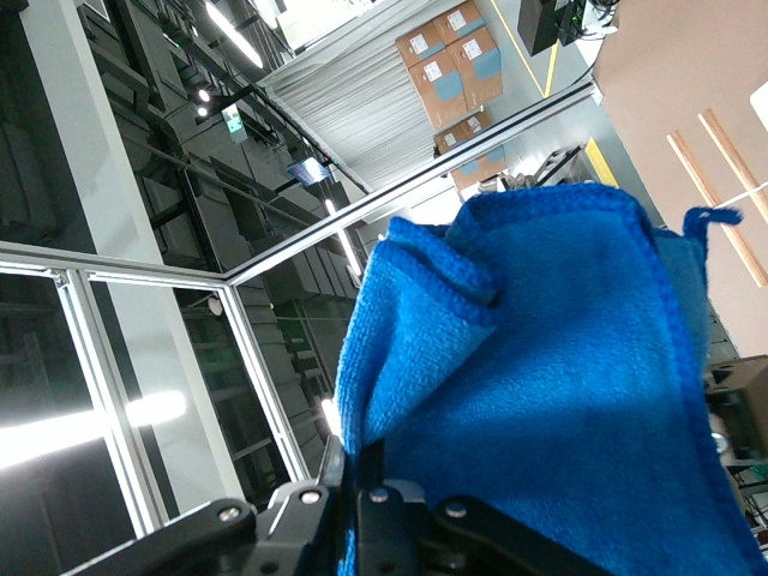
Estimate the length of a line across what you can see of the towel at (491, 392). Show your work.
Physical size ≈ 11.1 cm
Edges: (338, 404), (700, 377)
Apparent size = √((700 - 338)² + (404 - 377)²) = 363 px
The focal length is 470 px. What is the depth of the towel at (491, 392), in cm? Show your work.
Depth = focal length × physical size / apparent size = 470 × 11.1 / 363 = 14.4 cm
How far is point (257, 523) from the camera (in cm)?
11.1
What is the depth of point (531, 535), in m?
0.099
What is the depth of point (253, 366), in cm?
143.9
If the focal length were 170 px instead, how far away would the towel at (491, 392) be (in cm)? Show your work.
Depth = focal length × physical size / apparent size = 170 × 11.1 / 363 = 5.2 cm
